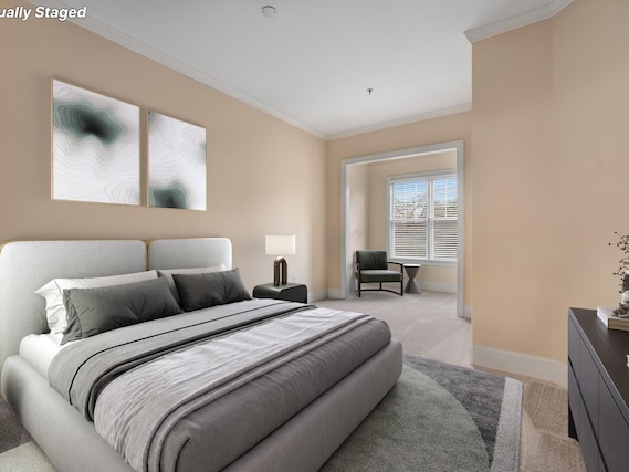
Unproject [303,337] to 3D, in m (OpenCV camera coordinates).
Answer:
(-0.07, 0.62, 1.94)

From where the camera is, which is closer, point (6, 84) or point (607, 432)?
point (607, 432)

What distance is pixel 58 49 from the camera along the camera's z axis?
8.37ft

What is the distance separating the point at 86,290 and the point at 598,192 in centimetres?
371

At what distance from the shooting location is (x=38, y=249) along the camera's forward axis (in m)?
2.35

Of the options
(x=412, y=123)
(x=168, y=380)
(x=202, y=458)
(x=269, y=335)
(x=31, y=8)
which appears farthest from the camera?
(x=412, y=123)

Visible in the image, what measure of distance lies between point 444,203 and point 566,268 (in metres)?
4.38

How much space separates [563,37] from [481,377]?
286 centimetres

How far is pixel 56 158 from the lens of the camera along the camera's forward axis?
8.31 ft

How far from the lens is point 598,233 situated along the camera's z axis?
7.72 feet

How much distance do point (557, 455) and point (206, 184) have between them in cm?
373

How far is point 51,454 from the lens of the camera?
5.22ft

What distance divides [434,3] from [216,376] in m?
3.13

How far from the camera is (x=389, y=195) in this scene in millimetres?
7403

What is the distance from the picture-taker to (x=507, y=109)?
2.89 metres

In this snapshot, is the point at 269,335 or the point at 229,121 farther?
the point at 229,121

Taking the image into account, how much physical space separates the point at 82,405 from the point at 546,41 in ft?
13.4

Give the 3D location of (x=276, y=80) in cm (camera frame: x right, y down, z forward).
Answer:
(-46, -189, 386)

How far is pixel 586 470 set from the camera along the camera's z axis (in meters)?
1.57

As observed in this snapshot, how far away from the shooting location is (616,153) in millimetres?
2237

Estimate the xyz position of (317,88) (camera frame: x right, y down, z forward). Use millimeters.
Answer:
(40, -1895, 4110)

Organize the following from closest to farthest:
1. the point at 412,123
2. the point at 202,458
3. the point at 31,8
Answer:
the point at 202,458 → the point at 31,8 → the point at 412,123
